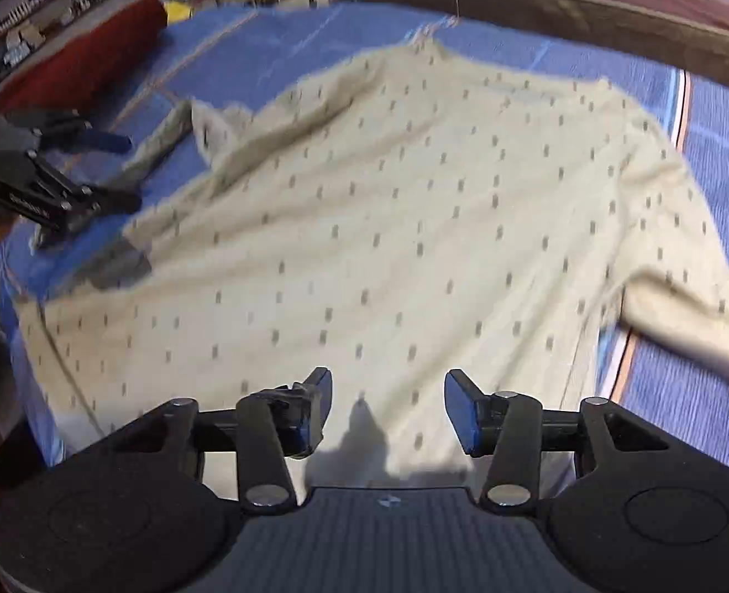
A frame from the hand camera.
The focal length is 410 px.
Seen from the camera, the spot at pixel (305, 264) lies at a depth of 11 in.
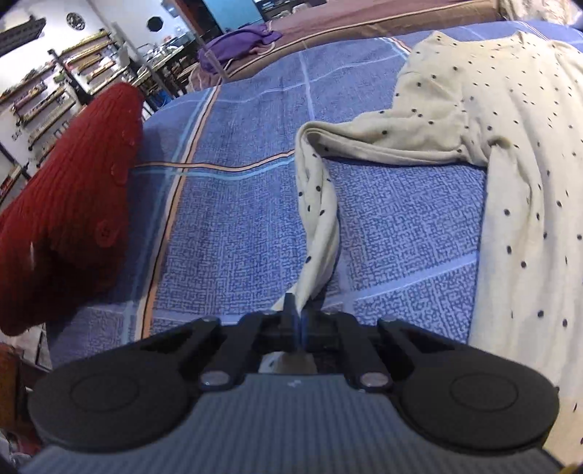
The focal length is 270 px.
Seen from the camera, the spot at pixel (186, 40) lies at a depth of 132 in.
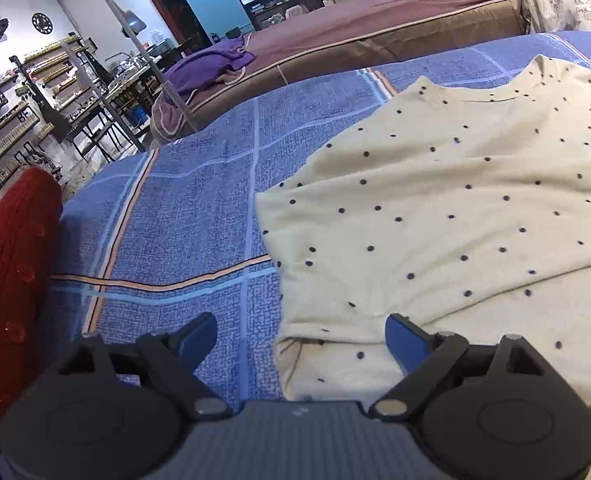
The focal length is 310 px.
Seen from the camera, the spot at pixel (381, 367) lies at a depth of 5 in.
